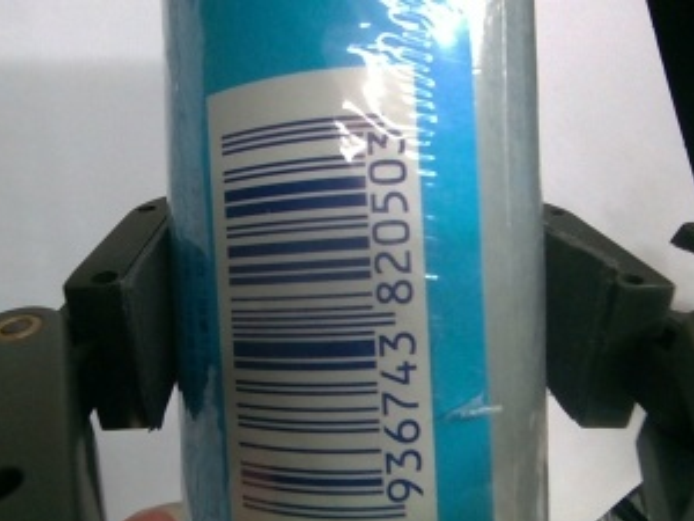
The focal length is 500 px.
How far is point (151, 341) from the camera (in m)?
0.08
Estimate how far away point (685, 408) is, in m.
0.07
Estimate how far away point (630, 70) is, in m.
0.48
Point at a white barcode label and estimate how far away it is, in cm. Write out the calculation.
Position in the image: (313, 133)
Endpoints: (221, 320), (425, 309)
Apparent size = sqrt((425 - 221)**2 + (320 - 309)**2) = 204 px
Actual size ~ 2.9 cm
Distance = focal length * actual size / apparent size = 500 * 2.9 / 204 = 7.1 cm
